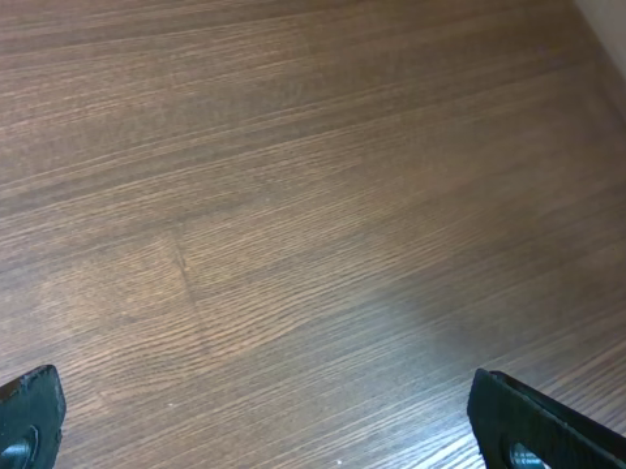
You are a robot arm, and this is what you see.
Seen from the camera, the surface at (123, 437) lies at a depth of 10.2 in.
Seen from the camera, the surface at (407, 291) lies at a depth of 13.4 in.
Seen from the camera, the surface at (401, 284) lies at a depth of 13.4 in.
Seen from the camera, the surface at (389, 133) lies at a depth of 14.8 in.
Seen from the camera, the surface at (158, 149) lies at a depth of 12.5 in.
